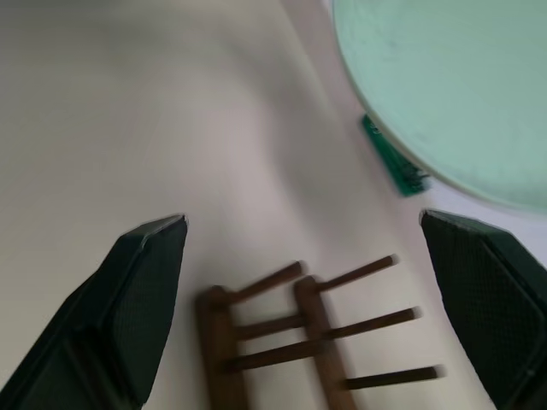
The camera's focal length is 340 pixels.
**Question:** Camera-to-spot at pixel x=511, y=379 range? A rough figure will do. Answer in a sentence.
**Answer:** The spot at pixel x=511, y=379 sits about 0.06 meters away.

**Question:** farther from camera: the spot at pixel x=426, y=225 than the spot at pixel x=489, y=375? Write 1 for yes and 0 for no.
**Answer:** 1

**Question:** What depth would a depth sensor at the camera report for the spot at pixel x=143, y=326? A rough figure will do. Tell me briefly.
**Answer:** About 0.07 meters.

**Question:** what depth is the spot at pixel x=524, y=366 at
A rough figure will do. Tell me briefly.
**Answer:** Around 0.06 meters.

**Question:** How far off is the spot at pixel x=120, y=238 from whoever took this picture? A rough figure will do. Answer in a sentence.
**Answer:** It's 0.08 meters away.

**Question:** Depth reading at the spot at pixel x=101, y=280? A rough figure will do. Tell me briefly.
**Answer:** 0.06 meters, roughly.

